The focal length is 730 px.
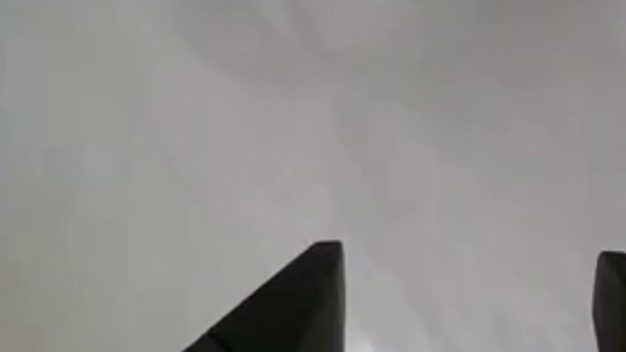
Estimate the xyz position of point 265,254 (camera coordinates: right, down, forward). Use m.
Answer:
(-0.018, 0.032, 0.303)

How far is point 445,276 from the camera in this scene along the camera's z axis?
0.306 m

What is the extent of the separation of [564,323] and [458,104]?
116mm

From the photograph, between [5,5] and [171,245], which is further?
[5,5]

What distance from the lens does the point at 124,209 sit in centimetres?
30.7

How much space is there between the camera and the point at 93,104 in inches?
12.95

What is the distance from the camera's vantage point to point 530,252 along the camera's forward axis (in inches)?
12.45

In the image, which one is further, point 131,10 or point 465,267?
point 131,10

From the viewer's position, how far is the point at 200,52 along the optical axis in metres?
0.349

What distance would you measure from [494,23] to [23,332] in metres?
0.264

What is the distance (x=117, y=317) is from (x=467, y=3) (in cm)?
23.6

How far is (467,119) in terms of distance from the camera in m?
0.348

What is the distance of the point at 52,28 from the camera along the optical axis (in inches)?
13.62

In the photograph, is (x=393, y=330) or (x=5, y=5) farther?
(x=5, y=5)

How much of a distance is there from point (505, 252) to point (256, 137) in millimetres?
121

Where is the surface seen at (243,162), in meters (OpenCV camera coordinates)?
(-0.029, -0.006, 0.323)

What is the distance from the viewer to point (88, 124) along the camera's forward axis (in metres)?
0.324

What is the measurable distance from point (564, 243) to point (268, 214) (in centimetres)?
13.3

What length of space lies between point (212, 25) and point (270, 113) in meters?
0.056

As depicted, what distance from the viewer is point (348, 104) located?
0.345m

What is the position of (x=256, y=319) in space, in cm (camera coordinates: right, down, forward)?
(-0.6, 1.5, 8.0)
